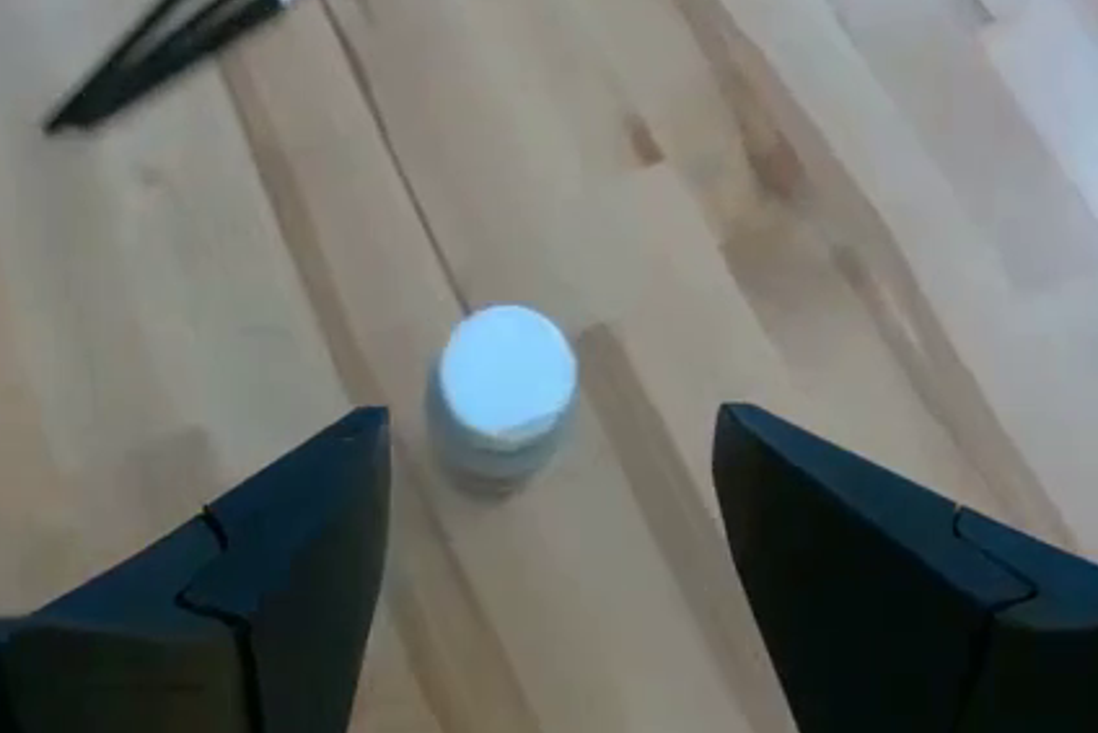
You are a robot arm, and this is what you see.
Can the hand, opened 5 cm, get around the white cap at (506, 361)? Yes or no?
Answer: Yes
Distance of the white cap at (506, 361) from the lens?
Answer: That's 17 cm.
